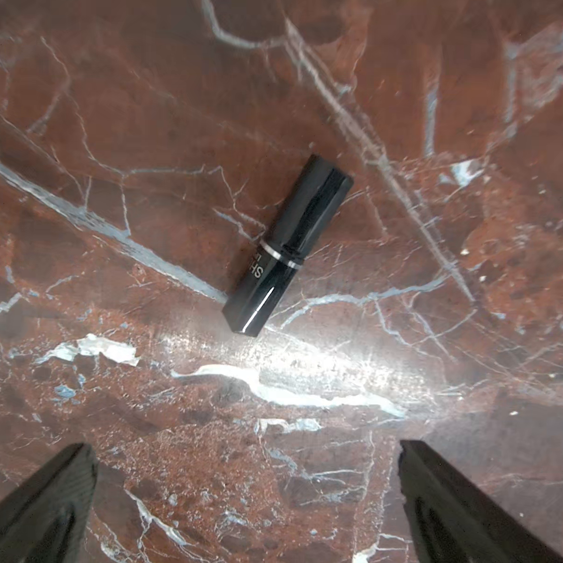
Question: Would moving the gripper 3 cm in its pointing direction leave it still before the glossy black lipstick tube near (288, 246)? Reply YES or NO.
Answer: YES

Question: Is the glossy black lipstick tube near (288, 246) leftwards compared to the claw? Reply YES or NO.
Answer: NO

